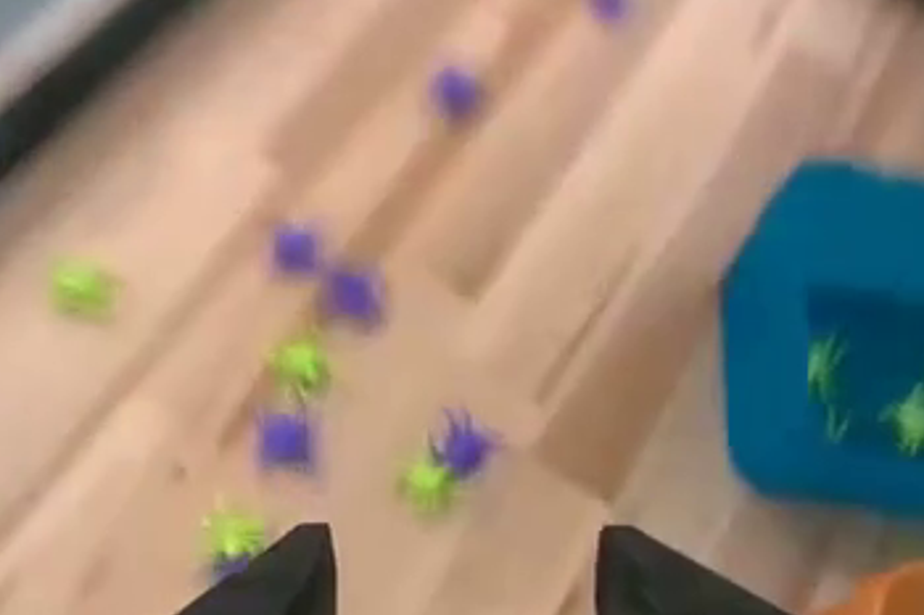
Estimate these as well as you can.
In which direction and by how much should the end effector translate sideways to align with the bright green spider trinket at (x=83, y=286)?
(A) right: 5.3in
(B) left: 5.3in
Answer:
B
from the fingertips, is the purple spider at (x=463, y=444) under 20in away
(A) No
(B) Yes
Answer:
B
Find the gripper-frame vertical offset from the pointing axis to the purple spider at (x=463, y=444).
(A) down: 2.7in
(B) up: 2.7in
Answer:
A
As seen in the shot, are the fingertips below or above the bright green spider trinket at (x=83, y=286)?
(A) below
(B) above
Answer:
A
